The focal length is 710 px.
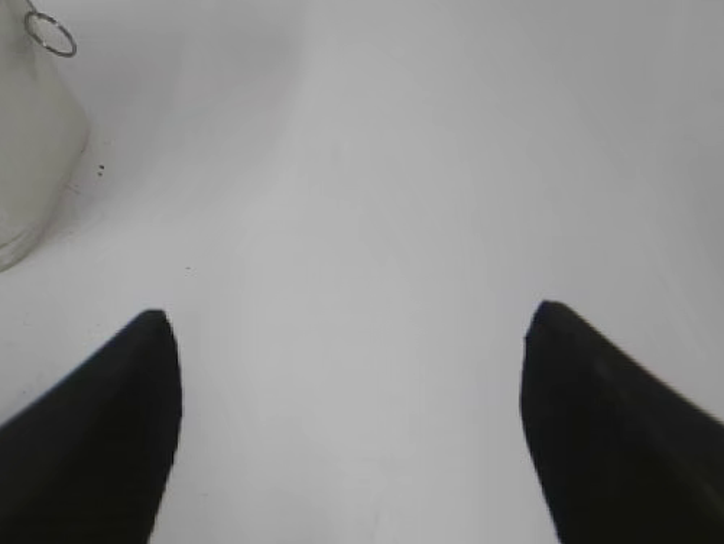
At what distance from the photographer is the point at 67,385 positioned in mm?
94

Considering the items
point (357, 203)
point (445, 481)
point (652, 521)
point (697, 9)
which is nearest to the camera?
point (652, 521)

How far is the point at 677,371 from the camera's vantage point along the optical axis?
36.1 cm

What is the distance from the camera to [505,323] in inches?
14.82

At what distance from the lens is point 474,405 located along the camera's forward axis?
1.163 ft

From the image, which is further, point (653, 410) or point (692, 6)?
point (692, 6)

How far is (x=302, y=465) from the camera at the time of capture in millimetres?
342

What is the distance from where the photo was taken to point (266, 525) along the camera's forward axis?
32.9cm

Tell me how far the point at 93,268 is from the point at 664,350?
30.8cm

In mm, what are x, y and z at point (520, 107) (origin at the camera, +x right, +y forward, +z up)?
(103, 453, 106)

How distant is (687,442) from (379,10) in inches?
18.57

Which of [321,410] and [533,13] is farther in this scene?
[533,13]

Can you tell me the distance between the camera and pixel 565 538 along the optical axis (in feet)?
0.356

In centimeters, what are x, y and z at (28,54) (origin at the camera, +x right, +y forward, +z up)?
(-17.4, 36.4, 11.3)

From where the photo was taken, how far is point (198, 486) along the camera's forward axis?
33.8 cm

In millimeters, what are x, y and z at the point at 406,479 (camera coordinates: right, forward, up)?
(21, 338, -95)

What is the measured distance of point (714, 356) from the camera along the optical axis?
36.5 cm

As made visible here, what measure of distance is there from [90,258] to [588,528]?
1.170 feet

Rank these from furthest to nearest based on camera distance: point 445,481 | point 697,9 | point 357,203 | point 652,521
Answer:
point 697,9
point 357,203
point 445,481
point 652,521

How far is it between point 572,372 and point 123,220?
0.360 meters

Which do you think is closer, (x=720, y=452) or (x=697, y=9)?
(x=720, y=452)

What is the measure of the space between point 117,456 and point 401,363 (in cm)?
27.7
